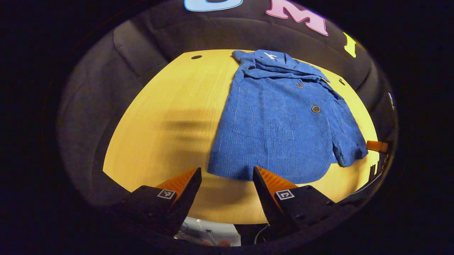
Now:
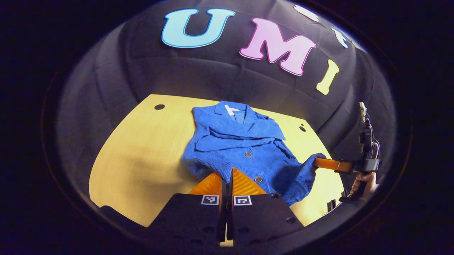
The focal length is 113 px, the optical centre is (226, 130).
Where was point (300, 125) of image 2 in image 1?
[339, 79]
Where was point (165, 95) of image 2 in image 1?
[199, 50]
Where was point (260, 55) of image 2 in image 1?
[285, 16]
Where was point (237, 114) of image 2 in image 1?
[277, 59]
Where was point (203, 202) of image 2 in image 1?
on the gripper
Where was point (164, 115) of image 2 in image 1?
[202, 64]
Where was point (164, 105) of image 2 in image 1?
[200, 55]
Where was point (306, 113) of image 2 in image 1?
[341, 70]
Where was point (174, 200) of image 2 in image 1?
on the gripper
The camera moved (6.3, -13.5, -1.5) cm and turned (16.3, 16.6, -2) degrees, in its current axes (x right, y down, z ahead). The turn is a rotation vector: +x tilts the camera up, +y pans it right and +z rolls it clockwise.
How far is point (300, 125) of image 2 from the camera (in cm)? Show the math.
Same point in image 1: (339, 79)
Lens distortion: too large to triangulate
Estimated depth ≈ 64.1 cm
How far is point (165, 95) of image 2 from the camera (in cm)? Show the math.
Same point in image 1: (199, 50)
Lens distortion: too large to triangulate
Estimated depth ≈ 58.9 cm
